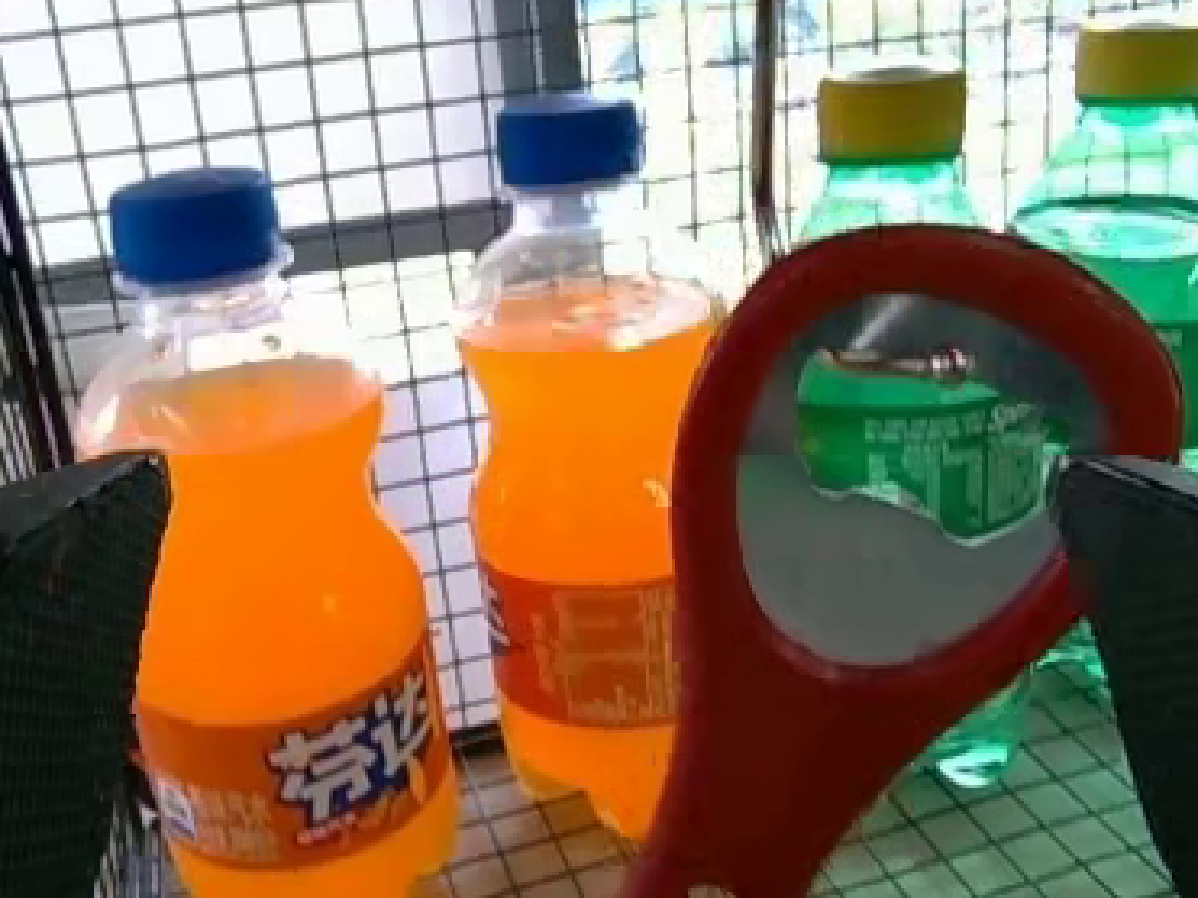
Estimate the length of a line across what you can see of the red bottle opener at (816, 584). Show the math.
Actual span ≈ 4.1 cm
Edges: (672, 498), (994, 690)
Span in the image = √((994 − 672)² + (690 − 498)²) = 375 px
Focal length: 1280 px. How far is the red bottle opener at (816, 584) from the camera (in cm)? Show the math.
Depth = focal length × actual span / span in the image = 1280 × 4.1 / 375 = 14.0 cm
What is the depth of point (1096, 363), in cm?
13.3
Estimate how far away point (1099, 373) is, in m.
0.13
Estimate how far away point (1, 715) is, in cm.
6.9
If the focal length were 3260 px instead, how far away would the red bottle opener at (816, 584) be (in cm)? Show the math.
Depth = focal length × actual span / span in the image = 3260 × 4.1 / 375 = 35.6 cm
